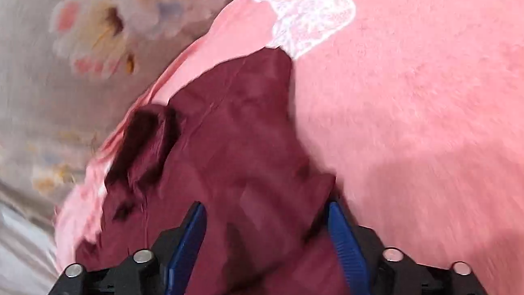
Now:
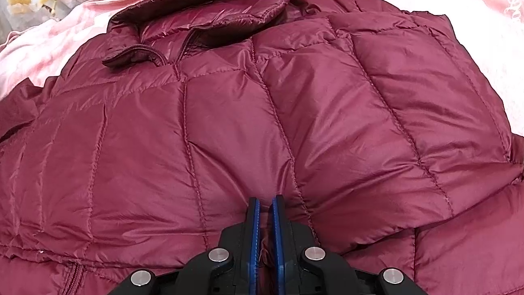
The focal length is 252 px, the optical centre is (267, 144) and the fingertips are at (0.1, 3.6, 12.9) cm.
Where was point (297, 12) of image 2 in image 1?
[183, 122]
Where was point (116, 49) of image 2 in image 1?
[116, 204]
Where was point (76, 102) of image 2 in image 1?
[111, 251]
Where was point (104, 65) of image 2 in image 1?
[117, 217]
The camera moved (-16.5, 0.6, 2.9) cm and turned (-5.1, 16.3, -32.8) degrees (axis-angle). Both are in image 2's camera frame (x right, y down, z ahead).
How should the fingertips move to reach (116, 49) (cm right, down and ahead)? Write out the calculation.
Match in image 1: (116, 204)
Lens distortion: too large to triangulate
Depth by eye ~ 23.6 cm
Right of the camera ~ -17.3 cm
Down from the camera ~ -10.9 cm
Offset = (right, down, depth) - fingertips = (-17.3, -10.9, 23.6) - (0.1, 3.6, 12.9) = (-17.4, -14.5, 10.7) cm
Is that point where the fingertips would close? no
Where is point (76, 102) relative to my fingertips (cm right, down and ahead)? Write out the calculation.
Match in image 1: (111, 251)
Lens distortion: too large to triangulate
Depth by eye ~ 19.5 cm
Right of the camera ~ -19.1 cm
Down from the camera ~ -4.2 cm
Offset = (right, down, depth) - fingertips = (-19.1, -4.2, 19.5) - (0.1, 3.6, 12.9) = (-19.2, -7.8, 6.6) cm
Is that point where the fingertips would close? no
